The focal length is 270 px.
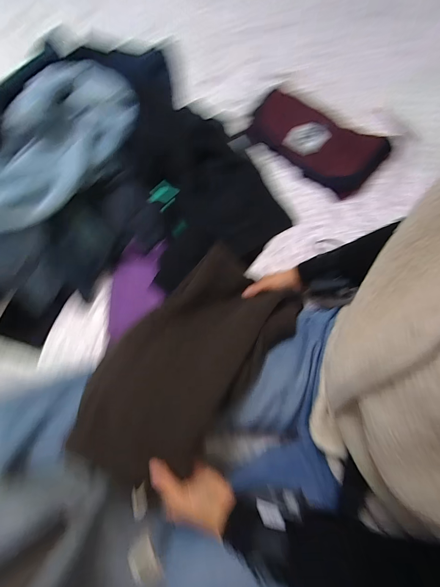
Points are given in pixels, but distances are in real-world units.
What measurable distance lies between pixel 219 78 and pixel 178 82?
5.33 inches

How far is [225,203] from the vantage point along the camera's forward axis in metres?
0.641

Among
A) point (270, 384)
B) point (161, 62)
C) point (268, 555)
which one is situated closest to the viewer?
point (268, 555)

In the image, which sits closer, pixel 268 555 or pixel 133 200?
pixel 268 555

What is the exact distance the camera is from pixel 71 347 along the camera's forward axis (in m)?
0.541

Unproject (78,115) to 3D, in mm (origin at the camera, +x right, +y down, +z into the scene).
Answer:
(-295, -369, 564)

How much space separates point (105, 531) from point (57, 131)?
125.4 centimetres

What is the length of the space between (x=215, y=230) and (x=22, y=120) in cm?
42.5

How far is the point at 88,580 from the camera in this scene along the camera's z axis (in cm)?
87.6

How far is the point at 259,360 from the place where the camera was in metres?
0.424

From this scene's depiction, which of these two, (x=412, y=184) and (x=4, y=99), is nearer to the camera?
(x=4, y=99)

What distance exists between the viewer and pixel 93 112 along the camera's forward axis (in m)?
0.572

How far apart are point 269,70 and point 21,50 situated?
39.18 inches

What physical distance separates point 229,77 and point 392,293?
0.950 metres

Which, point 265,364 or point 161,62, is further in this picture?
point 161,62

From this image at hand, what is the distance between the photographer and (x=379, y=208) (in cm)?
66.1

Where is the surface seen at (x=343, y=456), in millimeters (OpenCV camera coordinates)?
(153, 203, 337)

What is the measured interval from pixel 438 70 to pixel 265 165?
4.670ft

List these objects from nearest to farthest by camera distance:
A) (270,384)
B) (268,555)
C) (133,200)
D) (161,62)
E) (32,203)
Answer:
(268,555)
(270,384)
(32,203)
(133,200)
(161,62)

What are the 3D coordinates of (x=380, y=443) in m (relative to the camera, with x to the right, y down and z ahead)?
(0.132, 0.123, 0.222)

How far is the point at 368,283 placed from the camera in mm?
282

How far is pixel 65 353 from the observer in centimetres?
53.6

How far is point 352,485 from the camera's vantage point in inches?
13.29
